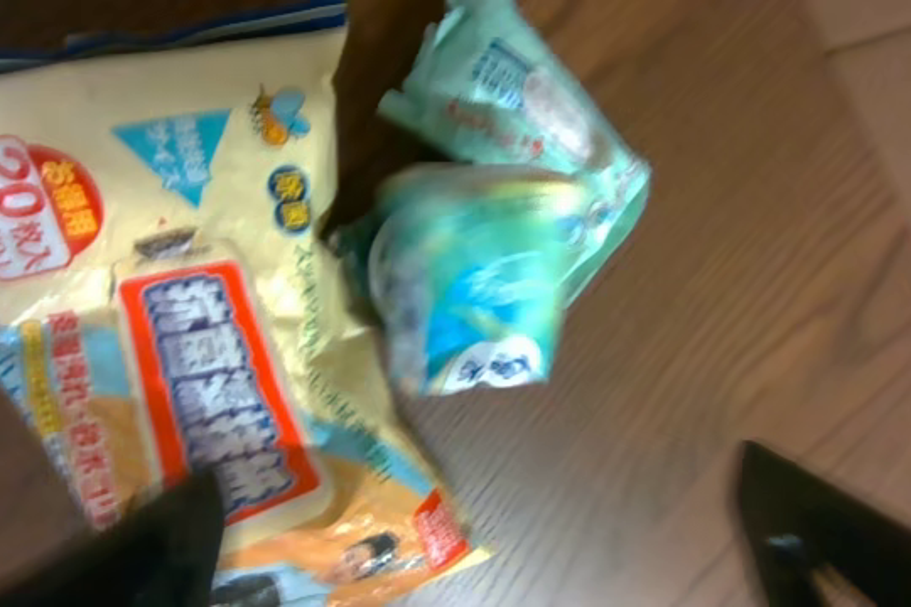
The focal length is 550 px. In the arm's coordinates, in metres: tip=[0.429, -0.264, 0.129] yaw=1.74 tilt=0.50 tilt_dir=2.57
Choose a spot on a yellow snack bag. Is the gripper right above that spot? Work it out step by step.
Yellow snack bag: pixel (137, 171)
Spot straight below the gripper: (367, 383)
Gap right in the picture ≈ -0.068 m
Gap up in the picture ≈ 0.067 m
Picture right, in the arm's axes = (cos(yaw), sin(yaw)) = (cos(1.74), sin(1.74)) = (-0.168, 0.986)
Picture up, in the arm's axes = (-sin(yaw), cos(yaw)) = (-0.986, -0.168)
Move = gap right × picture right + gap up × picture up = -0.068 × (-0.168, 0.986) + 0.067 × (-0.986, -0.168) = (-0.055, -0.078) m
Target = tip + move = (0.429, -0.264) + (-0.055, -0.078) = (0.374, -0.342) m
Length of the move = √((-0.055)² + (-0.078)²) = 0.095 m
Lined up (within 0.02 m)? 0.095 ≥ 0.02, so no
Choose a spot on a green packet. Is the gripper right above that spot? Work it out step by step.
Green packet: pixel (493, 102)
Spot straight below the gripper: (367, 383)
Gap right in the picture ≈ 0.043 m
Gap up in the picture ≈ 0.098 m
Picture right, in the arm's axes = (cos(yaw), sin(yaw)) = (cos(1.74), sin(1.74)) = (-0.168, 0.986)
Picture up, in the arm's axes = (-sin(yaw), cos(yaw)) = (-0.986, -0.168)
Move = gap right × picture right + gap up × picture up = 0.043 × (-0.168, 0.986) + 0.098 × (-0.986, -0.168) = (-0.104, 0.026) m
Target = tip + move = (0.429, -0.264) + (-0.104, 0.026) = (0.325, -0.238) m
Length of the move = √((-0.104)² + 0.026²) = 0.107 m
Lined up (within 0.02 m)? 0.107 ≥ 0.02, so no
